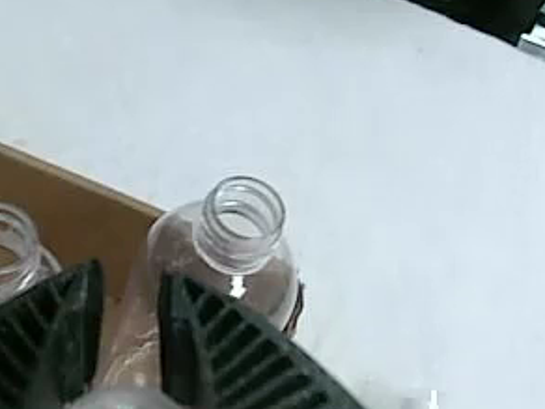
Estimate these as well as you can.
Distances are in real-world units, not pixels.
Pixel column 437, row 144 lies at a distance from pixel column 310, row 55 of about 7.6 cm.
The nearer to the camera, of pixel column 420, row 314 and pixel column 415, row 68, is pixel column 420, row 314.
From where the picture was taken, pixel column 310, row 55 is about 42.7 cm away.
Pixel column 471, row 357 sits 34.2 cm from the camera.
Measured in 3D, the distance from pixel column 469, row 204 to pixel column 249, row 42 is 13.0 cm.
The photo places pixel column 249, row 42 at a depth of 41.9 cm.
